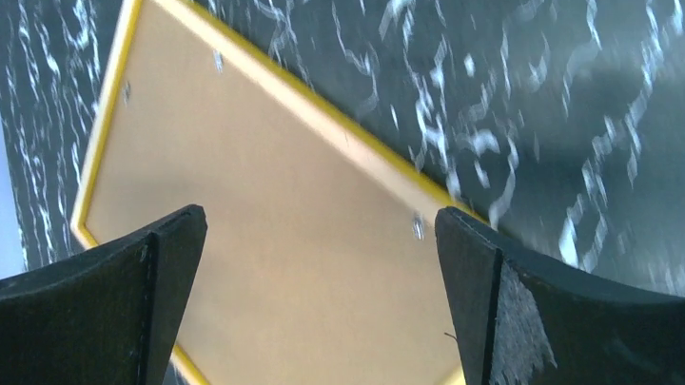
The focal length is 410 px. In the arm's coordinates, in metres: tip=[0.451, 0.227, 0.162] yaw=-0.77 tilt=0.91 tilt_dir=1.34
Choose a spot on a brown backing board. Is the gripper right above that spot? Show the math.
Brown backing board: pixel (317, 314)
Spot straight below the gripper: (447, 168)
Offset right in the picture: about -0.107 m
Offset up in the picture: about -0.131 m
Picture right, in the arm's axes = (cos(yaw), sin(yaw)) = (cos(-0.77), sin(-0.77)) = (0.718, -0.696)
Picture up, in the arm's axes = (-sin(yaw), cos(yaw)) = (0.696, 0.718)
Move = offset right * picture right + offset up * picture up = -0.107 * (0.718, -0.696) + (-0.131) * (0.696, 0.718) = (-0.168, -0.020) m
Target = tip + move = (0.451, 0.227) + (-0.168, -0.020) = (0.283, 0.207) m
Length of the move = sqrt((-0.168)^2 + (-0.020)^2) = 0.169 m
Lined up (within 0.02 m)? 0.169 >= 0.02, so no
